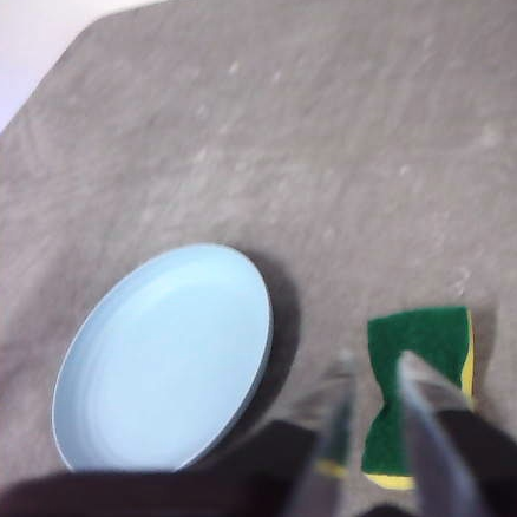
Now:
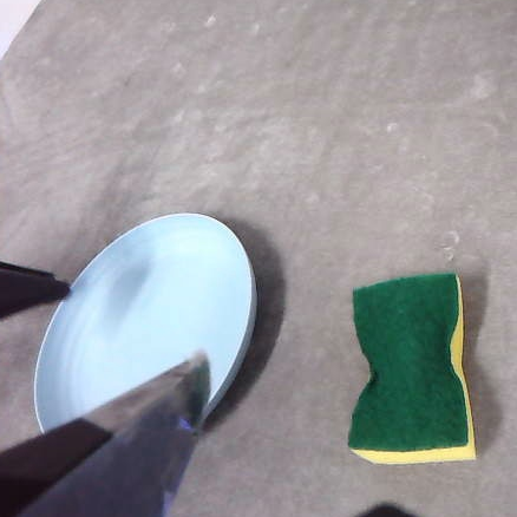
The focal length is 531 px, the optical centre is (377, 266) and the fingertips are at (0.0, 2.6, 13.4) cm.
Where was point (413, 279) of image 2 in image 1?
[425, 311]
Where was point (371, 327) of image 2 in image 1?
[384, 356]
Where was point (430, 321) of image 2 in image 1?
[442, 352]
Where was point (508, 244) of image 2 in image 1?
[516, 281]
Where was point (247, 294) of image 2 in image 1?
[264, 323]
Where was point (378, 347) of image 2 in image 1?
[391, 376]
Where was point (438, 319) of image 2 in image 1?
[450, 350]
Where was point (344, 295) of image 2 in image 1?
[357, 325]
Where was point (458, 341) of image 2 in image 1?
[468, 372]
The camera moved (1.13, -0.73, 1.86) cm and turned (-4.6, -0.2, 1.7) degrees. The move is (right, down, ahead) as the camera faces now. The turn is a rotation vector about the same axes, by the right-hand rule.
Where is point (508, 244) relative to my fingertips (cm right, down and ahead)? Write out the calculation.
In image 1: (516, 281)
Lens distortion: small
Without the rotation = (516, 281) rotated by (4.6, 0.2, -1.7) degrees = (518, 234)
Shift in x = 518 - 508 = 10 px
Pixels from centre = 518 - 377 = 141 px
Depth = (focal length * move right - pixels from centre * move ahead) / shift = (531 * 1.13 - 141 * 1.86) / 10 = (600.03 - 262.26) / 10 = 337.77 / 10 = 33.8 cm
Right of the camera = (x - centre x) * depth / focal length = (508 - 377) * 33.8 / 531 = 8.3 cm
Down from the camera = (y - centre y) * depth / focal length = (244 - 266) * 33.8 / 531 = -1.4 cm
From the fingertips = (right, down, depth) - fingertips = (8.3, -1.4, 33.8) - (0.0, 2.6, 13.4) = (8.3, -4.0, 20.4) cm
Between the fingers? no
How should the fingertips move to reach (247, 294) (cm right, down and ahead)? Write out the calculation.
In image 1: (264, 323)
Lens distortion: small
Without the rotation = (264, 323) rotated by (4.6, 0.2, -1.7) degrees = (268, 283)
Shift in x = 268 - 247 = 21 px
Pixels from centre = 268 - 377 = -109 px
Depth = (focal length * move right - pixels from centre * move ahead) / shift = (531 * 1.13 - (-109) * 1.86) / 21 = (600.03 - (-202.74)) / 21 = 802.77 / 21 = 38.2 cm
Right of the camera = (x - centre x) * depth / focal length = (247 - 377) * 38.2 / 531 = -9.4 cm
Down from the camera = (y - centre y) * depth / focal length = (294 - 266) * 38.2 / 531 = 2.0 cm
From the fingertips = (right, down, depth) - fingertips = (-9.4, 2.0, 38.2) - (0.0, 2.6, 13.4) = (-9.4, -0.6, 24.8) cm
Between the fingers? no
